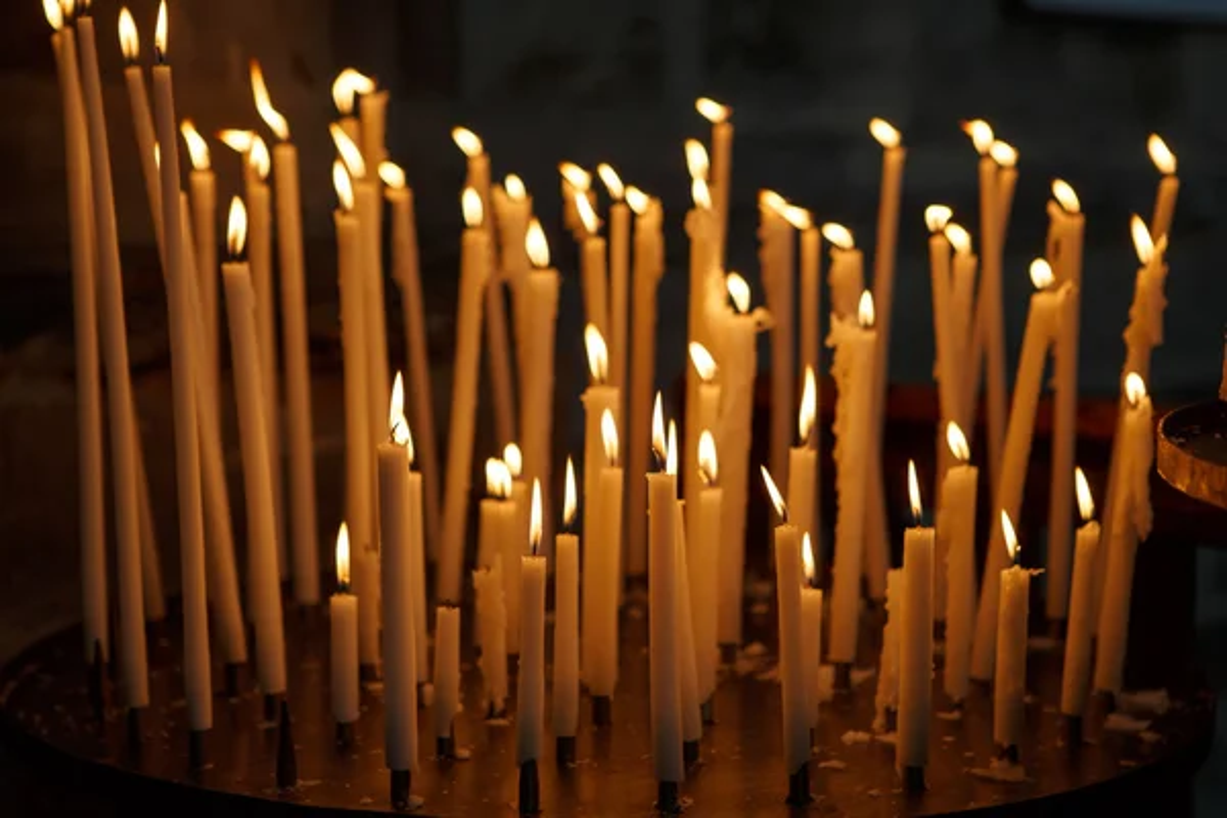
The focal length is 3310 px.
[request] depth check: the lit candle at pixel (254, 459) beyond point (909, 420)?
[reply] no
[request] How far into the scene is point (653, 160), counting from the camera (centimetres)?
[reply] about 200.8 centimetres
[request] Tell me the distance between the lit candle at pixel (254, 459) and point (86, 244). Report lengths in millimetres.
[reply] about 126 millimetres
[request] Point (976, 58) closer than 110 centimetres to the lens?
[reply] no
